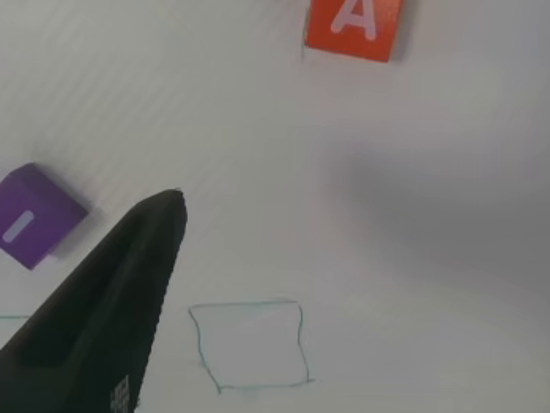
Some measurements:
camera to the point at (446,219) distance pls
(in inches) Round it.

8 in

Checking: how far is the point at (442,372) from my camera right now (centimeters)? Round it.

24 cm

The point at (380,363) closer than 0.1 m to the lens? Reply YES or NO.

NO

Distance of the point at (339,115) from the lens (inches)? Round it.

8 in

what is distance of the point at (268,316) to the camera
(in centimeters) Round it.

23 cm

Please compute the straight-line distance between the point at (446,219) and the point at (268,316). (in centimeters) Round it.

9 cm

